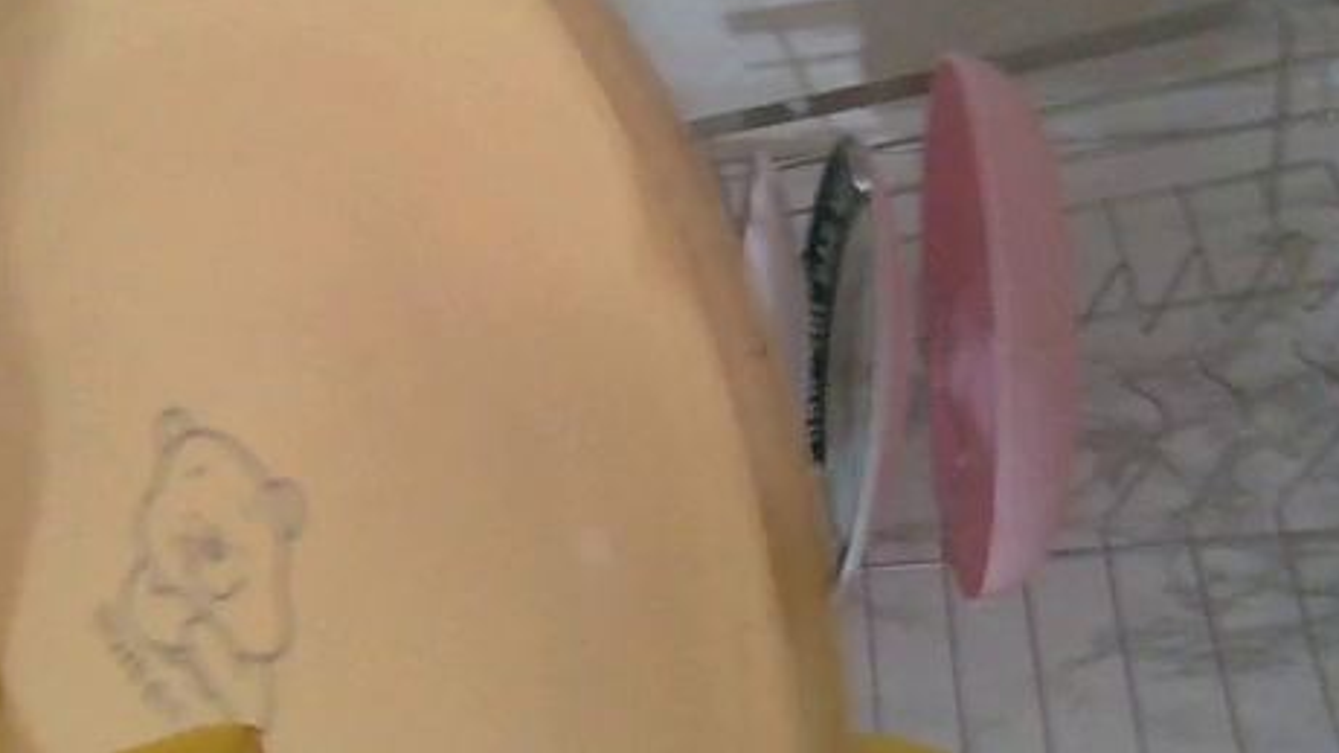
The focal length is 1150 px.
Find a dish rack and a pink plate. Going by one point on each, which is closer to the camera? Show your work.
Dish rack: at (1227, 658), depth ≈ 42.5 cm
Pink plate: at (994, 236), depth ≈ 34.1 cm
Depths: 34.1 < 42.5
Closer to the camera: pink plate
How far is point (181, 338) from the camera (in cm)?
15.3
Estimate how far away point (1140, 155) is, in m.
0.552
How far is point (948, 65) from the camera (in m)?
0.392
